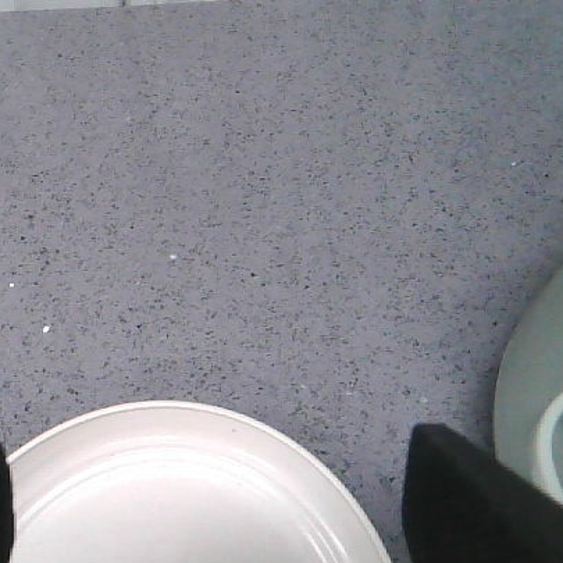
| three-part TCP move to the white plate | Left: 0.2 inches, down: 5.4 inches and forward: 5.8 inches. |
